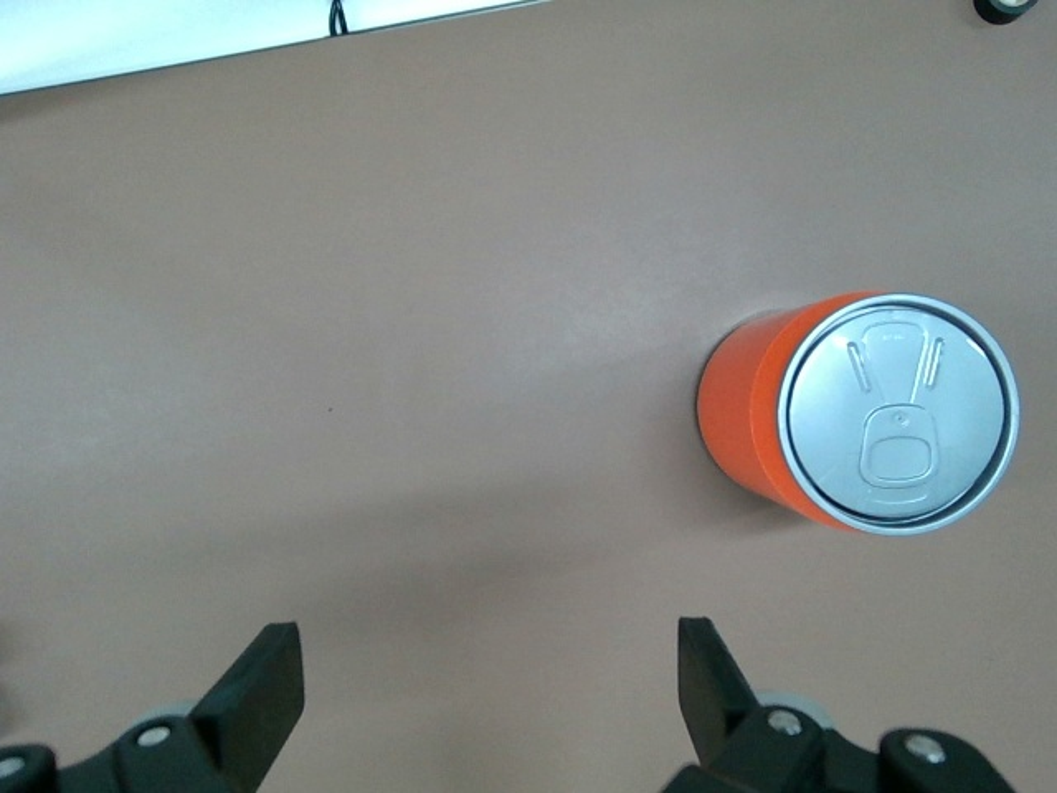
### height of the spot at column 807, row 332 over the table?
about 196 mm

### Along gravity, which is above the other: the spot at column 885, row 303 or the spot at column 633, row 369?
the spot at column 885, row 303

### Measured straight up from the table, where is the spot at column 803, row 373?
about 203 mm

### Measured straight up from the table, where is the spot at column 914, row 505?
about 202 mm

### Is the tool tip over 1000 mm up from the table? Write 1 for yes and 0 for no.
0

